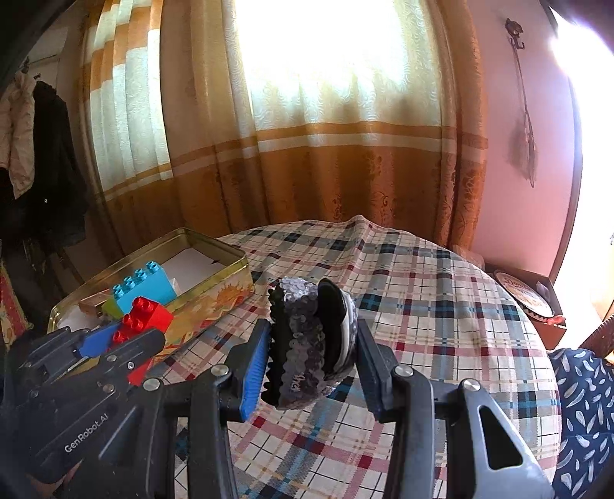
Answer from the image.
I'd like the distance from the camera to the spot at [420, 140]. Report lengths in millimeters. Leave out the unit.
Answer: 486
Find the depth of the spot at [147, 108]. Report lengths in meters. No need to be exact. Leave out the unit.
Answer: 0.67
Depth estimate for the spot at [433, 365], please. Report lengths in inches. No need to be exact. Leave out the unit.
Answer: 6
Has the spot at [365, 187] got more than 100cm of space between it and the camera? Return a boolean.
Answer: False
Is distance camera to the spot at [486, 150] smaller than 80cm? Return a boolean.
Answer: True
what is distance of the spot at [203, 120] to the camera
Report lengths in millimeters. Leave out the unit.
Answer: 597
